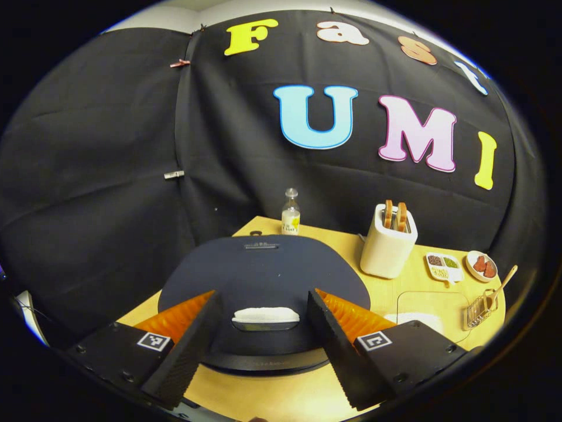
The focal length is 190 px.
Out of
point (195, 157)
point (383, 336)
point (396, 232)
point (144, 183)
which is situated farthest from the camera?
point (195, 157)

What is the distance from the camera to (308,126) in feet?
2.09

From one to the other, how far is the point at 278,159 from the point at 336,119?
29.1 centimetres

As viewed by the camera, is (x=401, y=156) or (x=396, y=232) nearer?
(x=396, y=232)

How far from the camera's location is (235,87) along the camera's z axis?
63.9 cm

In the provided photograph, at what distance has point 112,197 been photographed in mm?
503

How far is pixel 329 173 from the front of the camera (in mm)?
679

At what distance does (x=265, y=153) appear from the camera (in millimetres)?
717

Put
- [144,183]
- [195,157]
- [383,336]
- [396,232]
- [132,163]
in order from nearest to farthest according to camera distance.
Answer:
1. [383,336]
2. [396,232]
3. [132,163]
4. [144,183]
5. [195,157]

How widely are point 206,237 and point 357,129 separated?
2.896 feet

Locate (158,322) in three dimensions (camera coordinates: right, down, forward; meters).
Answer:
(-0.073, 0.079, 0.077)

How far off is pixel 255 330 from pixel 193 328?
6.0cm

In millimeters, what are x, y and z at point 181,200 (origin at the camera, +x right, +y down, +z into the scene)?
(-493, -64, 833)

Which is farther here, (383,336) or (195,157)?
(195,157)

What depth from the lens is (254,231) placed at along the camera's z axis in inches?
26.97

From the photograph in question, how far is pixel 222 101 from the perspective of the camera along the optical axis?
0.67 metres

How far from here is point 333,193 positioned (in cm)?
70.1

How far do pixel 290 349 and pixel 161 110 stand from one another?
0.98 metres

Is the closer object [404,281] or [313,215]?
[404,281]

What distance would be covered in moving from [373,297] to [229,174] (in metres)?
0.75

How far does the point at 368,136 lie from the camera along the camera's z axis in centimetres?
58.5

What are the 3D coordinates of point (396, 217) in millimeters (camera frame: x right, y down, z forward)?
(334, 18, 469)

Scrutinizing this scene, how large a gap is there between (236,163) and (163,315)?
0.75 metres
